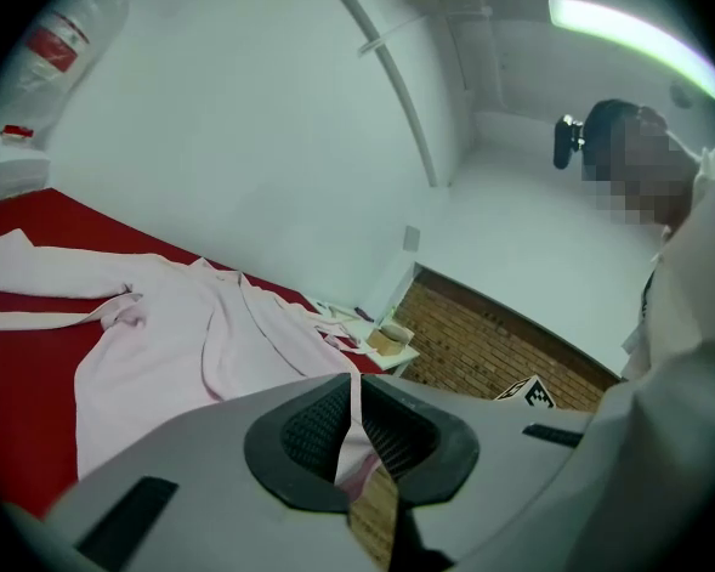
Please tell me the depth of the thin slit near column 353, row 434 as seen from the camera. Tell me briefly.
It's about 27.6 cm away.
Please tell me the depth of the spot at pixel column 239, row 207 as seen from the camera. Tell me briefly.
It's about 60.9 cm away.
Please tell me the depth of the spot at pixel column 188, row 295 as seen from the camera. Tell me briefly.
It's about 33.0 cm away.
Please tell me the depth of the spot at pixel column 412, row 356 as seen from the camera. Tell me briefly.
It's about 111.8 cm away.
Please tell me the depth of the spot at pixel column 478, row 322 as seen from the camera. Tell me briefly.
It's about 133.3 cm away.
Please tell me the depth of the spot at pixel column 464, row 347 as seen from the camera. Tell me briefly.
It's about 133.5 cm away.
